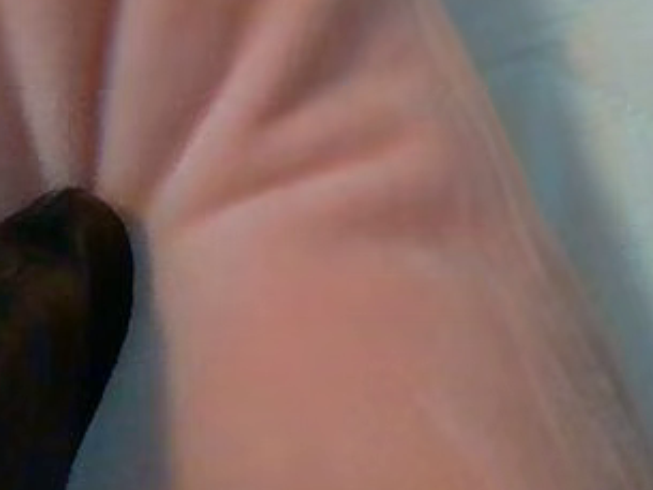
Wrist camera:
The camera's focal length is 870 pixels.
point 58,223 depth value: 9.0 cm.
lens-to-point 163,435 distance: 9.4 cm.
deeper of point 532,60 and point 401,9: Point 532,60.
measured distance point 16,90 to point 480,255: 5.8 cm.
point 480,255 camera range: 10.7 cm.
